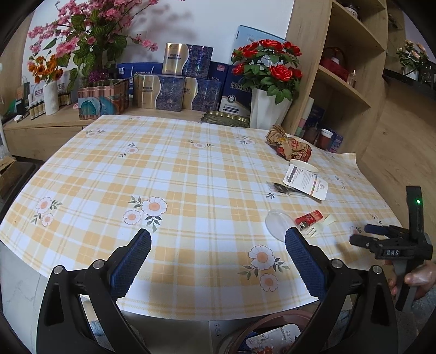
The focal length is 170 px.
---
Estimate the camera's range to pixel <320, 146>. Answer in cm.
~72 cm
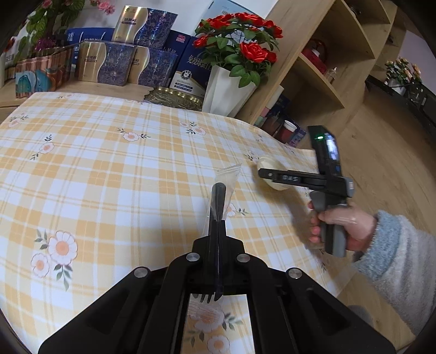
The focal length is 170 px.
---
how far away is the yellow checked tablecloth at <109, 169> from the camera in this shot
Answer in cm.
~21 cm
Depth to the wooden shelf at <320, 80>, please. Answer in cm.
~49 cm
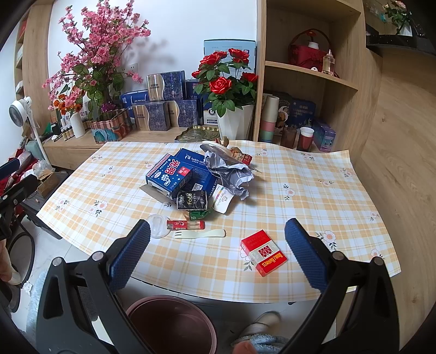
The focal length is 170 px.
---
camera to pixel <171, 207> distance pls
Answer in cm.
~42 cm
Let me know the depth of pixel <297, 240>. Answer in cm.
~9 cm
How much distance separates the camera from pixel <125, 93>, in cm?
~91 cm
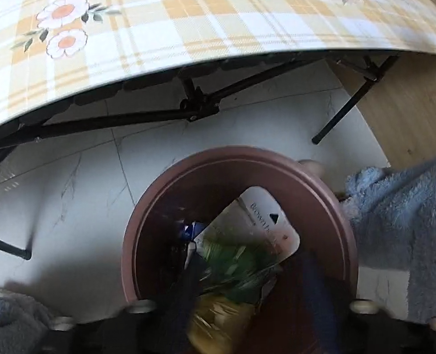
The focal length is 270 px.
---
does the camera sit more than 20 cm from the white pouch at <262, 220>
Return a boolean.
true
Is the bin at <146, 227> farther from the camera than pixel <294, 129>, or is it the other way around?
pixel <294, 129>
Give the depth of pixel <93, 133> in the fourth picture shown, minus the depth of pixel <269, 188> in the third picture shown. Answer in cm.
16 cm
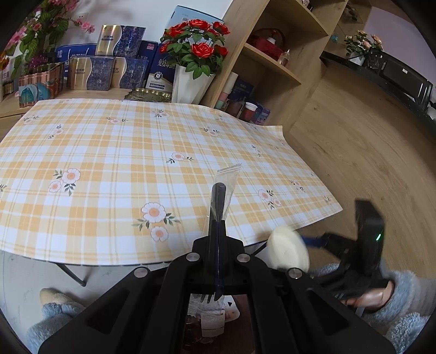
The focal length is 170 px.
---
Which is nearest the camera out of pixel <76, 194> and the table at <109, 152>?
pixel <76, 194>
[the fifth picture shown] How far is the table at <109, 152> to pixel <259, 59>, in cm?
~81 cm
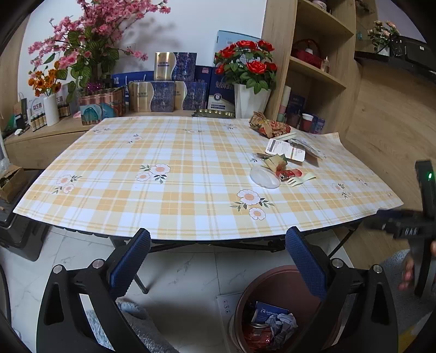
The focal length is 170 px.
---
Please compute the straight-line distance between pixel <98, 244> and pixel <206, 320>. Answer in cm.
~57 cm
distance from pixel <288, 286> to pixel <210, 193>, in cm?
~34 cm
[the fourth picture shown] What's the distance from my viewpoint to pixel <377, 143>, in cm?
~82 cm
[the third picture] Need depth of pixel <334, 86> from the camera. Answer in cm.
~61 cm
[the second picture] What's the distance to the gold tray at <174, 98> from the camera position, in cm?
~57 cm
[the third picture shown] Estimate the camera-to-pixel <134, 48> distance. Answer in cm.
~78 cm
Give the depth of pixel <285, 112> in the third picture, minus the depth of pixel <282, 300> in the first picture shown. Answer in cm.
60 cm
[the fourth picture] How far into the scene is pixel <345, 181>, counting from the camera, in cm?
~73 cm
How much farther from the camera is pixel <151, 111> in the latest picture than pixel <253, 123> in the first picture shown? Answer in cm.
10 cm
